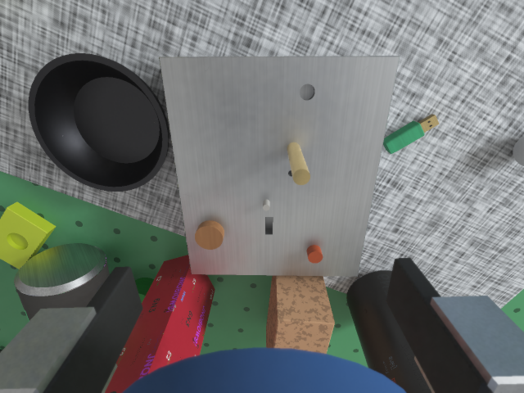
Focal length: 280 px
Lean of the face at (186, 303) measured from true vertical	0°
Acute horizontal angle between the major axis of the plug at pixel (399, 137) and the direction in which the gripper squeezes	33°
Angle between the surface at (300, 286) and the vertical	0°
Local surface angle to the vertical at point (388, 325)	0°
